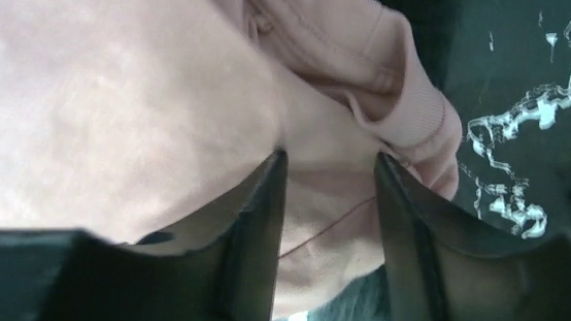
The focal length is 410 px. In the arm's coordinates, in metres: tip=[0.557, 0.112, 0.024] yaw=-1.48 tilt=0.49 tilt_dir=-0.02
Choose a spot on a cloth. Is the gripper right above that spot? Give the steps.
Cloth: pixel (183, 37)
Going straight down, the gripper lands at: (329, 161)
Offset right in the picture: about -0.042 m
Offset up in the picture: about 0.050 m
Picture right, in the arm's axes = (cos(yaw), sin(yaw)) = (cos(-1.48), sin(-1.48)) = (0.091, -0.996)
Picture up, in the arm's axes = (-sin(yaw), cos(yaw)) = (0.996, 0.091)
Move = offset right * picture right + offset up * picture up = -0.042 * (0.091, -0.996) + 0.050 * (0.996, 0.091) = (0.046, 0.046) m
Goal = tip + move = (0.557, 0.112) + (0.046, 0.046) = (0.603, 0.158) m
Length of the move = sqrt(0.046^2 + 0.046^2) = 0.065 m
Lined up (within 0.02 m)? 0.065 >= 0.02, so no
